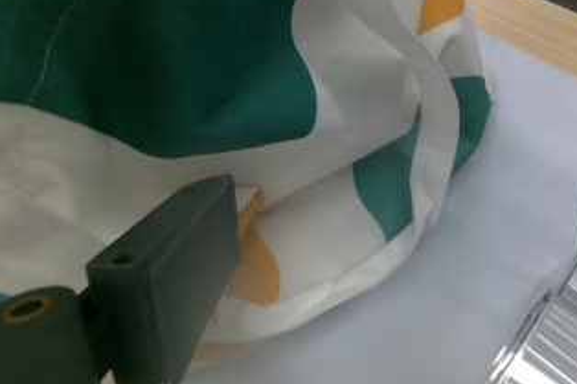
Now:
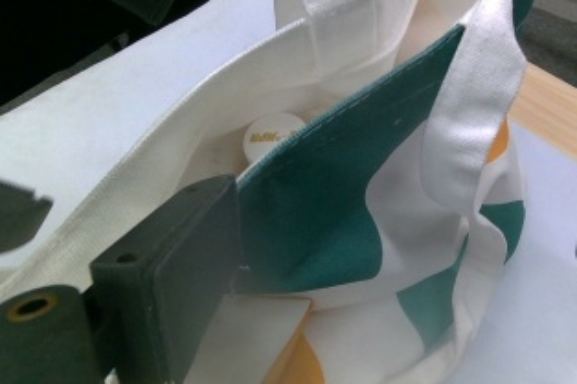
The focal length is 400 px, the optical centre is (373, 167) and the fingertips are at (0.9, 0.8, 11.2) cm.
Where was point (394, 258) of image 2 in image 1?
[331, 107]
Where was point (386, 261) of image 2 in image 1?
[322, 110]
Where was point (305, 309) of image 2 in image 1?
[252, 195]
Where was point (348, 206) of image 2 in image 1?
[272, 42]
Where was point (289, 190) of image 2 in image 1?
out of view
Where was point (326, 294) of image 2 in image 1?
[271, 172]
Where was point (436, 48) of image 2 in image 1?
out of view
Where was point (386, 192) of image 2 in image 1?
[315, 31]
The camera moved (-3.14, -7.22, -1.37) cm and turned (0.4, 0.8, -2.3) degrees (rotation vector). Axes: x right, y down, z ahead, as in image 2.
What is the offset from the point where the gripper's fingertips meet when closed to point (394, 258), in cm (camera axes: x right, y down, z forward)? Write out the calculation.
In image 1: (331, 107)
Lens distortion: small
Without the rotation = (331, 107) rotated by (-0.4, -0.8, 2.3) degrees = (328, 108)
Shift in y = 108 - 258 = -150 px
Pixels from centre = 108 - 167 = -59 px
Depth = (focal length × move down - pixels from centre × move ahead) / shift = (400 × (-7.22) - (-59) × (-1.37)) / (-150) = (-2888 - 80.83) / (-150) = -2968.83 / (-150) = 19.8 cm
Right of the camera = (x - centre x) × depth / focal length = (394 - 373) × 19.8 / 400 = 1.0 cm
Down from the camera = (y - centre y) × depth / focal length = (258 - 167) × 19.8 / 400 = 4.5 cm
Offset = (right, down, depth) - fingertips = (1.0, 4.5, 19.8) - (0.9, 0.8, 11.2) = (0.1, 3.7, 8.6) cm
Between the fingers? no
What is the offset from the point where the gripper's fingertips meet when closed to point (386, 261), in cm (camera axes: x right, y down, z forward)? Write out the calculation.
In image 1: (322, 110)
Lens distortion: small
Without the rotation = (322, 110) rotated by (-0.4, -0.8, 2.3) degrees = (319, 111)
Shift in y = 111 - 261 = -150 px
Pixels from centre = 111 - 167 = -56 px
Depth = (focal length × move down - pixels from centre × move ahead) / shift = (400 × (-7.22) - (-56) × (-1.37)) / (-150) = (-2888 - 76.72) / (-150) = -2964.72 / (-150) = 19.8 cm
Right of the camera = (x - centre x) × depth / focal length = (386 - 373) × 19.8 / 400 = 0.6 cm
Down from the camera = (y - centre y) × depth / focal length = (261 - 167) × 19.8 / 400 = 4.7 cm
Offset = (right, down, depth) - fingertips = (0.6, 4.7, 19.8) - (0.9, 0.8, 11.2) = (-0.3, 3.9, 8.6) cm
Between the fingers? no
